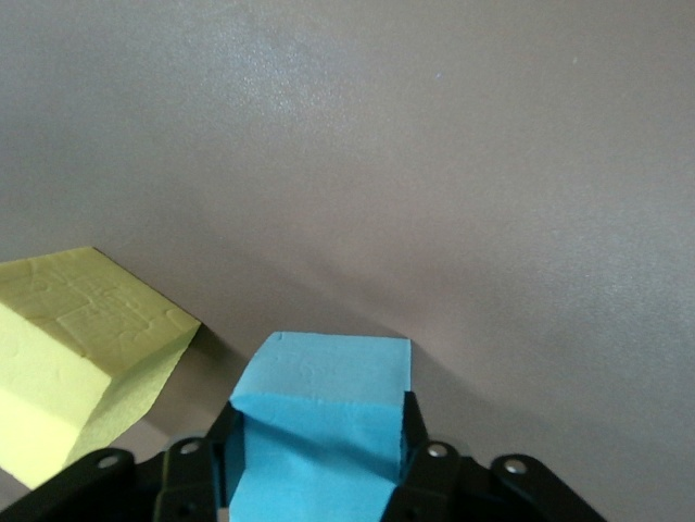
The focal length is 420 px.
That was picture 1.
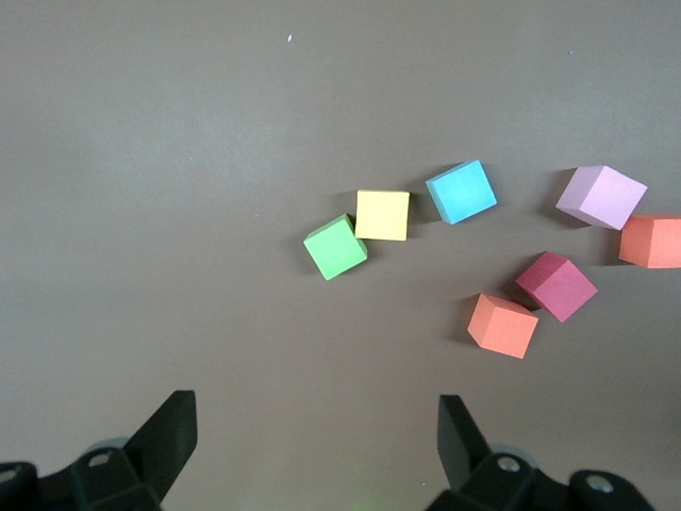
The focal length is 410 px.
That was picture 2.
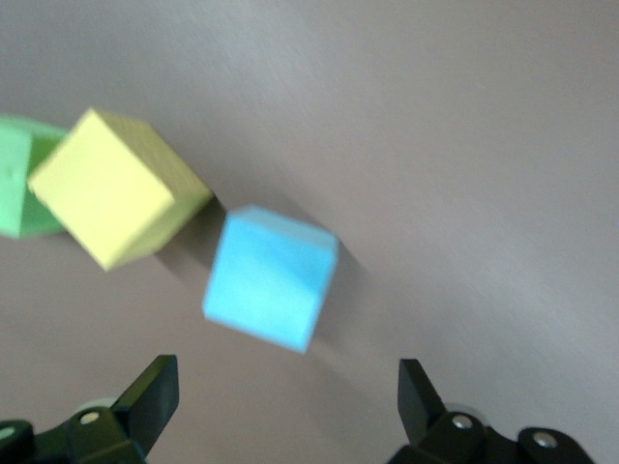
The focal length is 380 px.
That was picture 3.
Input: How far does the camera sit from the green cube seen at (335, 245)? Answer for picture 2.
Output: 526 millimeters
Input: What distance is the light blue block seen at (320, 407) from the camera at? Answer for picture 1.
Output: 135 millimeters
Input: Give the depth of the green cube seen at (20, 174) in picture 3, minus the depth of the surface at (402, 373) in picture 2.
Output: -414 millimeters
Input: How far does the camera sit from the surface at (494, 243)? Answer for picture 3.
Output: 250 millimeters
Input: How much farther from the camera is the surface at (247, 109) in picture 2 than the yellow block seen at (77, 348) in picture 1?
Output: 414 millimeters
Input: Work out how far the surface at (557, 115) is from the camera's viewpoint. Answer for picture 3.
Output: 233 millimeters
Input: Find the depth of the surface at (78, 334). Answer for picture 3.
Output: 287 millimeters
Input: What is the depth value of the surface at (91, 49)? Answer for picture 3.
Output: 249 millimeters
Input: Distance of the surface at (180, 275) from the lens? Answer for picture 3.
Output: 271 millimeters
